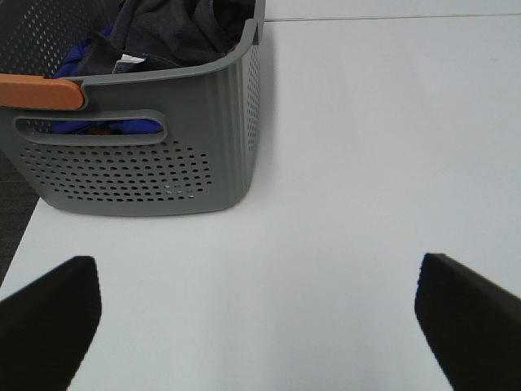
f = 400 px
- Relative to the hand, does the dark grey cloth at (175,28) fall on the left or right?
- Should be left.
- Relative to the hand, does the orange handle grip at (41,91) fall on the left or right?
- Should be left.
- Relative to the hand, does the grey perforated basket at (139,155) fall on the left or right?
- Should be left.
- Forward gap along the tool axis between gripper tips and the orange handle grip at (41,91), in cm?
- Roughly 18.9 cm ahead of the tips.
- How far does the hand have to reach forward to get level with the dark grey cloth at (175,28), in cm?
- 42.9 cm forward.
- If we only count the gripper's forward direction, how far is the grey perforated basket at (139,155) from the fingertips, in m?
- 0.236 m in the pointing direction.
